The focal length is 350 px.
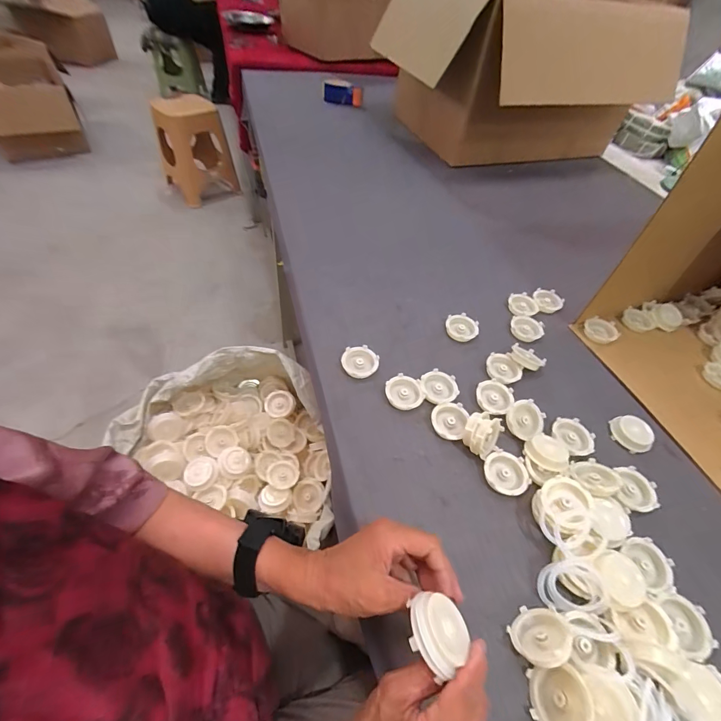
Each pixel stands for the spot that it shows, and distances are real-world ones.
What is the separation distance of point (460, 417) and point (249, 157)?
6.134 feet

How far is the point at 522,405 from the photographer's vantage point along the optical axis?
525 mm

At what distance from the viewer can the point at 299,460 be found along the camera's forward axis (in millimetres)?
723

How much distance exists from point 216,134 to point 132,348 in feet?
4.00

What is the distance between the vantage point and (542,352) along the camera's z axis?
24.86 inches

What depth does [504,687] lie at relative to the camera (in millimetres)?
356

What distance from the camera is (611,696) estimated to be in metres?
0.32

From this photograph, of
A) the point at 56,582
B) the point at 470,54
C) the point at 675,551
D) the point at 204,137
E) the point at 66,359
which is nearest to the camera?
the point at 56,582

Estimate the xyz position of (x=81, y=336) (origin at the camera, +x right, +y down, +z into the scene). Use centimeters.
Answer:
(-116.6, -9.9, 147.9)

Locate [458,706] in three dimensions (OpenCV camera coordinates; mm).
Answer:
(68, 240, 245)

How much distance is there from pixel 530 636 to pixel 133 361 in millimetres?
1592

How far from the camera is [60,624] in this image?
18.2 cm

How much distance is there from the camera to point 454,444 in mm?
503

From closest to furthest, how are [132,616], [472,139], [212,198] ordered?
[132,616], [472,139], [212,198]

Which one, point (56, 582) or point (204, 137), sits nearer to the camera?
point (56, 582)

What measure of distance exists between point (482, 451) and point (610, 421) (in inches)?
9.57

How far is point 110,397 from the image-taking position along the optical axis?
4.773ft

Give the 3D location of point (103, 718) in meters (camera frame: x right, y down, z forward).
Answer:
(-0.127, 0.177, 0.175)

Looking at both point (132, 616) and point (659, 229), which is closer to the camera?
point (132, 616)

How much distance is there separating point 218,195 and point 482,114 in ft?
5.97

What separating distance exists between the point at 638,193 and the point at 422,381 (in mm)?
1110

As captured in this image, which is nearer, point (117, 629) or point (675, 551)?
point (117, 629)

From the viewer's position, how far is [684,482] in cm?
51.0
